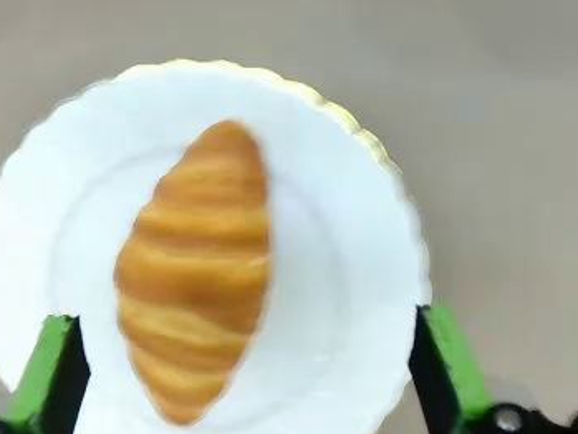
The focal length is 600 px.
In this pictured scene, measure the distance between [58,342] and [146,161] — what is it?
16.1 centimetres

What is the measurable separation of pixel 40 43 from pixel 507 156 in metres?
0.242

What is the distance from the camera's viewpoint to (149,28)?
27.3 cm

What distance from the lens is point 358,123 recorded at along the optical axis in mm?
283

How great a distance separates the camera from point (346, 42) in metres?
0.278

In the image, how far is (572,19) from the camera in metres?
0.280

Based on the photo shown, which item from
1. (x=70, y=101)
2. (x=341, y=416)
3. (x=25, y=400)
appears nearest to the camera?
(x=25, y=400)

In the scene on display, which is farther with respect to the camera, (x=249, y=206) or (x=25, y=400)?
(x=249, y=206)

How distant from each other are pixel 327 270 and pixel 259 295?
42 mm

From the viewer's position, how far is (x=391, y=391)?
28.6 cm

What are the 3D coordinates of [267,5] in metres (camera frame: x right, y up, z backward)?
(-0.009, 0.101, -0.274)

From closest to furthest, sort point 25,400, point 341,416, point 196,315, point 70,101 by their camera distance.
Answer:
point 25,400, point 196,315, point 70,101, point 341,416

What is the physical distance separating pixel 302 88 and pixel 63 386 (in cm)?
19.6

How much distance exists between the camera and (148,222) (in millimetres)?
255

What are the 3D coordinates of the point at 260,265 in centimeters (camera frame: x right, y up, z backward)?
(-1.2, -2.1, -25.7)

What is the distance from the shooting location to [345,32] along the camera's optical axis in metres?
0.277

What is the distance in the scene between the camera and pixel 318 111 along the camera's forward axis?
0.874ft

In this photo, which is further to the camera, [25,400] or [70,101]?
[70,101]

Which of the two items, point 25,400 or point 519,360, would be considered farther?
point 519,360

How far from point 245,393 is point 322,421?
4.1 cm

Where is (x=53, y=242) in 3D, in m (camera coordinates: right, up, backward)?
(-0.114, -0.014, -0.277)

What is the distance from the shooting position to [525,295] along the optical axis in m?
0.298

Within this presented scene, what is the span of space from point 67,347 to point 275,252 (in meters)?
0.165
